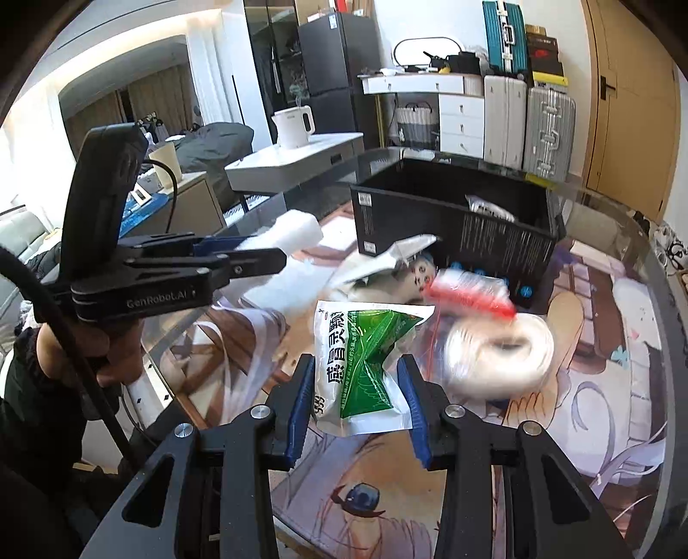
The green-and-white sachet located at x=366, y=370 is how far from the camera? 0.111 m
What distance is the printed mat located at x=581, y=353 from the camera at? 0.152 m
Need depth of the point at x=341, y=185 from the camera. 0.440 m
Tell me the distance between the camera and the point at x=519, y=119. 1.188 m
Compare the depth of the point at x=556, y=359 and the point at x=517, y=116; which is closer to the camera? the point at x=556, y=359
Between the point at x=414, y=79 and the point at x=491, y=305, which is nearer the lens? the point at x=491, y=305
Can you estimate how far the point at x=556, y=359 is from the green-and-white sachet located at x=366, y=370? 0.154 m
